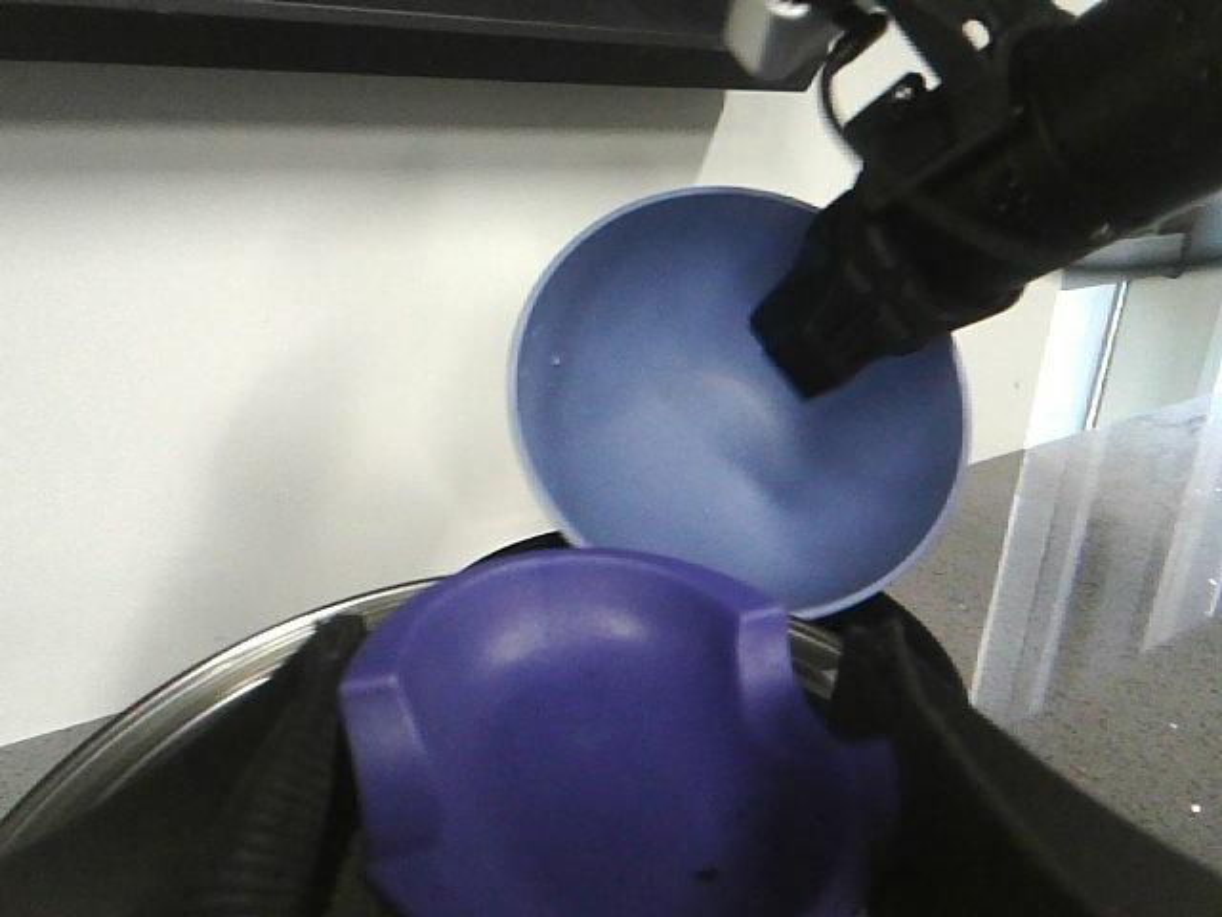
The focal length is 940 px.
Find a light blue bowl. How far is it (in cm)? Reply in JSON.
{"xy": [669, 444], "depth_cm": 34.1}
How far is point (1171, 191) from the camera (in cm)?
23.1
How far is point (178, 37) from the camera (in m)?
0.321
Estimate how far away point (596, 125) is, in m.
0.494
